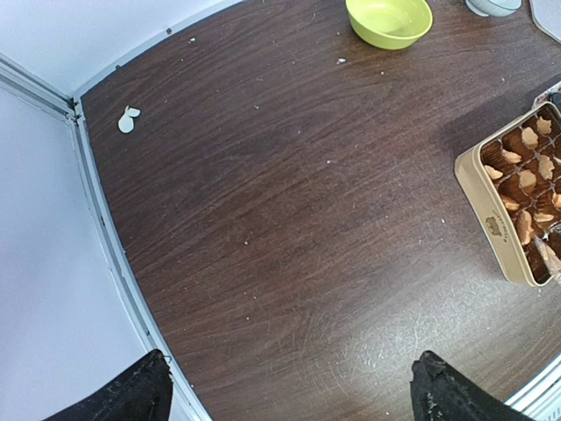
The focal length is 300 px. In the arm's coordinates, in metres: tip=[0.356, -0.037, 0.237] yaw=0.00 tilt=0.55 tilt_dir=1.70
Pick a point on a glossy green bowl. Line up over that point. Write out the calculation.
Glossy green bowl: at (388, 24)
Going straight down, the gripper lands at: (306, 292)
Gap right in the image ≈ 0.118 m
Gap up in the image ≈ 0.352 m
Image right, in the arm's axes = (cos(yaw), sin(yaw)) = (cos(0.00), sin(0.00)) = (1.000, 0.000)
Image up, in the arm's axes = (-sin(yaw), cos(yaw)) = (0.000, 1.000)
Move = gap right × image right + gap up × image up = 0.118 × (1.000, 0.000) + 0.352 × (0.000, 1.000) = (0.118, 0.352) m
Target = tip + move = (0.356, -0.037) + (0.118, 0.352) = (0.474, 0.315) m
Distance to move = √(0.118² + 0.352²) = 0.371 m
Lined up before the move (within 0.02 m)? 0.371 ≥ 0.02, so no
